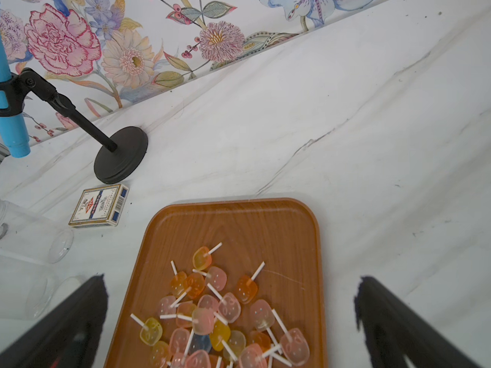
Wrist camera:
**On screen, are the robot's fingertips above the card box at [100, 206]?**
No.

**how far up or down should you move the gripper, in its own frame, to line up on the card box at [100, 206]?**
Down: 16.5 centimeters.

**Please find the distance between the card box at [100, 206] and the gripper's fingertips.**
37.1 centimeters.

